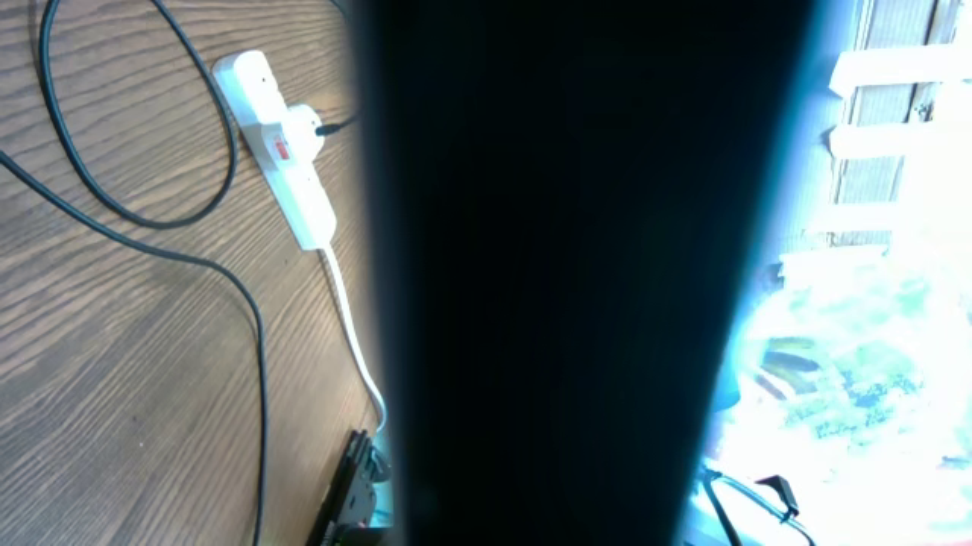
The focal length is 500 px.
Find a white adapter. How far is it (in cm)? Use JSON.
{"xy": [278, 128], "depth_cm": 45.8}
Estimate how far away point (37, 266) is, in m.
0.273
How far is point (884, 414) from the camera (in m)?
1.039
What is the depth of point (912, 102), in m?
0.744
